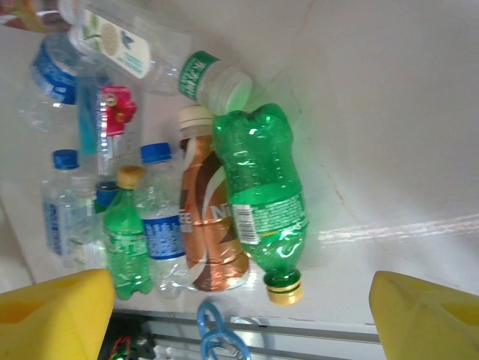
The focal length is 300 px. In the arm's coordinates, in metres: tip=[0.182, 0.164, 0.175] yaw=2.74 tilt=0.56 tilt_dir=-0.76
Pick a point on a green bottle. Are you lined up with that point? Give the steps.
Green bottle: at (253, 142)
Where the gripper would land: (347, 173)
Gap right in the picture ≈ -0.055 m
Gap up in the picture ≈ 0.028 m
Picture right, in the arm's axes = (cos(yaw), sin(yaw)) = (cos(2.74), sin(2.74)) = (-0.920, 0.391)
Picture up, in the arm's axes = (-sin(yaw), cos(yaw)) = (-0.391, -0.920)
Move = gap right * picture right + gap up * picture up = -0.055 * (-0.920, 0.391) + 0.028 * (-0.391, -0.920) = (0.040, -0.047) m
Goal = tip + move = (0.182, 0.164) + (0.040, -0.047) = (0.222, 0.117) m
Length of the move = sqrt(0.040^2 + (-0.047)^2) = 0.062 m
Lined up (within 0.02 m)? 0.062 >= 0.02, so no
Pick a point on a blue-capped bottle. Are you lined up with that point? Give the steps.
Blue-capped bottle: at (157, 193)
Where the gripper would land: (347, 173)
Gap right in the picture ≈ -0.165 m
Gap up in the picture ≈ -0.032 m
Picture right, in the arm's axes = (cos(yaw), sin(yaw)) = (cos(2.74), sin(2.74)) = (-0.920, 0.391)
Picture up, in the arm's axes = (-sin(yaw), cos(yaw)) = (-0.391, -0.920)
Move = gap right * picture right + gap up * picture up = -0.165 * (-0.920, 0.391) + (-0.032) * (-0.391, -0.920) = (0.164, -0.035) m
Goal = tip + move = (0.182, 0.164) + (0.164, -0.035) = (0.346, 0.129) m
Length of the move = sqrt(0.164^2 + (-0.035)^2) = 0.168 m
Lined up (within 0.02 m)? 0.168 >= 0.02, so no
